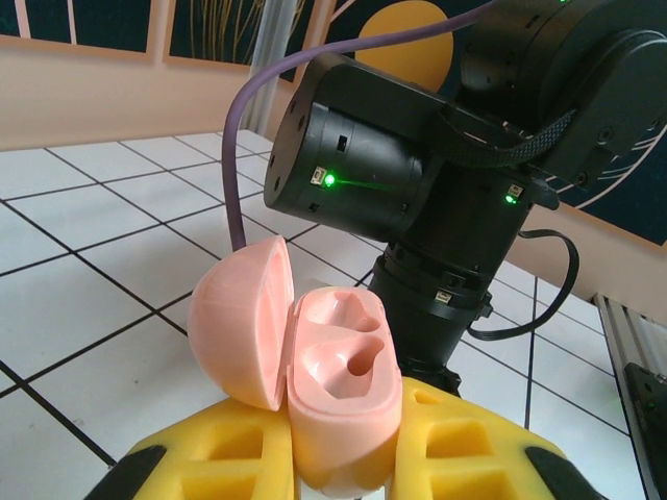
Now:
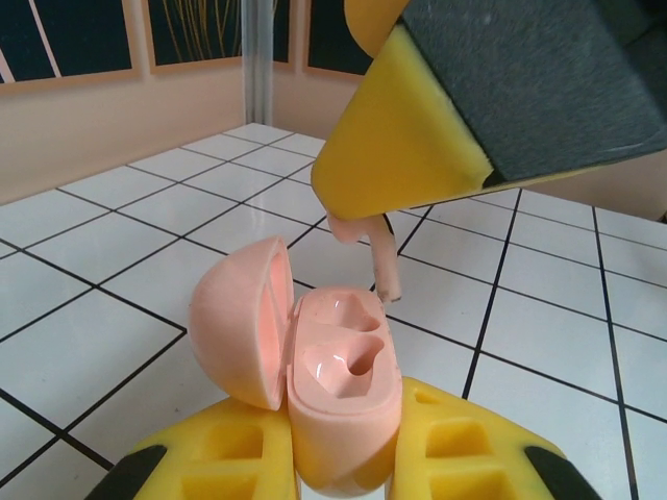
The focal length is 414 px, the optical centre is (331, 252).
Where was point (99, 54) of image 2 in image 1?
[118, 32]
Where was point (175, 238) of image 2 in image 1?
[157, 222]
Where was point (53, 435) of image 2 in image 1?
[13, 384]
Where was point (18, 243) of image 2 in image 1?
[0, 194]
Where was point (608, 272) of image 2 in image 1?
[537, 336]
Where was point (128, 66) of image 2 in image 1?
[142, 49]
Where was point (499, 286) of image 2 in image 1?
hidden
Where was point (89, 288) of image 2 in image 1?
[66, 252]
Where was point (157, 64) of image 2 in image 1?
[171, 54]
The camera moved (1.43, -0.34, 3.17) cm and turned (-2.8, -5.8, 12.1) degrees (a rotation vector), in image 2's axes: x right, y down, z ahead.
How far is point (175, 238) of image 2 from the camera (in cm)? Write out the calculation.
In image 1: (157, 222)
Lens distortion: small
Without the rotation = (157, 222) rotated by (2.8, 5.8, -12.1) degrees = (199, 235)
Shift in x = 199 − 175 = 24 px
Pixels from centre = 199 − 331 = -132 px
Depth = (focal length × move right − pixels from centre × move ahead) / shift = (414 × 1.43 − (-132) × 3.17) / 24 = (592.02 − (-418.44)) / 24 = 1010.46 / 24 = 42.1 cm
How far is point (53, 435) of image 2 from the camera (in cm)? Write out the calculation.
In image 1: (13, 384)
Lens distortion: small
Without the rotation = (13, 384) rotated by (2.8, 5.8, -12.1) degrees = (108, 409)
Shift in x = 108 − 53 = 55 px
Pixels from centre = 108 − 331 = -223 px
Depth = (focal length × move right − pixels from centre × move ahead) / shift = (414 × 1.43 − (-223) × 3.17) / 55 = (592.02 − (-706.91)) / 55 = 1298.93 / 55 = 23.6 cm
